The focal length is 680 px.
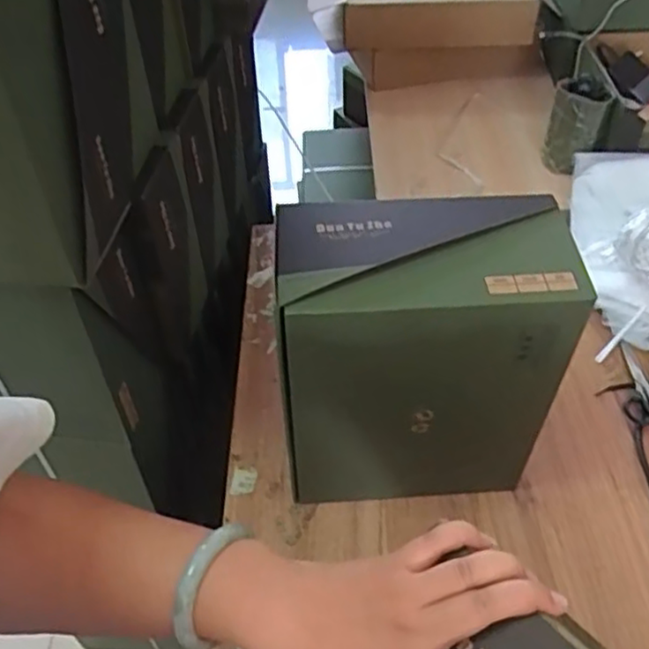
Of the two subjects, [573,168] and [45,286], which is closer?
[45,286]

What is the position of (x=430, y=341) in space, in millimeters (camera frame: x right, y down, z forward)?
(87, 14, 561)

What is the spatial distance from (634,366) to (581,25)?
684mm

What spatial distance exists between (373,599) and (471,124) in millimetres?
1096

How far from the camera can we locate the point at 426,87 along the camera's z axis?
139.8cm

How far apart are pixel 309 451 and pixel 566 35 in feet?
3.187

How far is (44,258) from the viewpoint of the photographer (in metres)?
0.595

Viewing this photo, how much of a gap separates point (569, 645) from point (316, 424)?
0.340 metres

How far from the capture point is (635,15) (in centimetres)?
124.2

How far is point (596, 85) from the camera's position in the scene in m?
1.090

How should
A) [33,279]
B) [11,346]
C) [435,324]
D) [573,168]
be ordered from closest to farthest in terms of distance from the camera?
[435,324] → [33,279] → [11,346] → [573,168]

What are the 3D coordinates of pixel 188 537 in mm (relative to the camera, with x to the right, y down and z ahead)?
(-78, 122, 390)

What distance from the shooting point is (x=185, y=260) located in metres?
0.845

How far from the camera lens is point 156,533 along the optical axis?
1.261ft

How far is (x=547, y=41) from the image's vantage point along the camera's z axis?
128.9cm

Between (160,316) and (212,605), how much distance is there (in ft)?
1.976

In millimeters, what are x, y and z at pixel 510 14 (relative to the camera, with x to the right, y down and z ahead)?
(355, -593, 1303)

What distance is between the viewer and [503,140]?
129.7 centimetres

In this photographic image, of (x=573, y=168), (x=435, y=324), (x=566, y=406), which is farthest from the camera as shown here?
(x=573, y=168)

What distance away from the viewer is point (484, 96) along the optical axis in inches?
53.30

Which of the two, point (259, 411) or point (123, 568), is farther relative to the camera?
point (259, 411)

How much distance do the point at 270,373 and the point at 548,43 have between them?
2.832 ft

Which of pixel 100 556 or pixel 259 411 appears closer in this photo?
pixel 100 556
